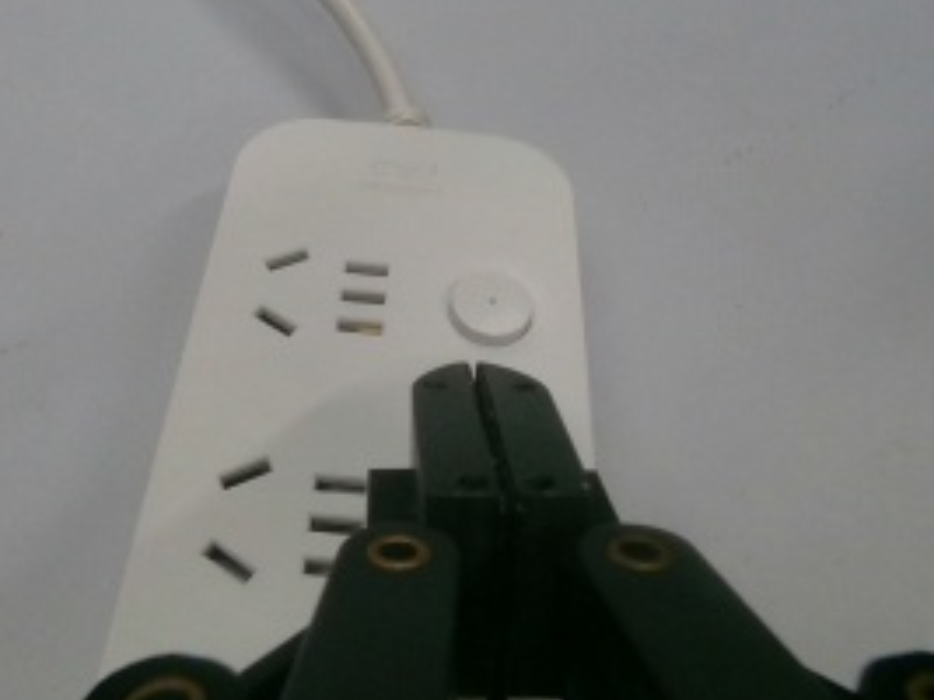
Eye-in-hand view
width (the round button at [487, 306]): 15 millimeters
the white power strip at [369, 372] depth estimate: 124 millimeters
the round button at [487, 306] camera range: 131 millimeters
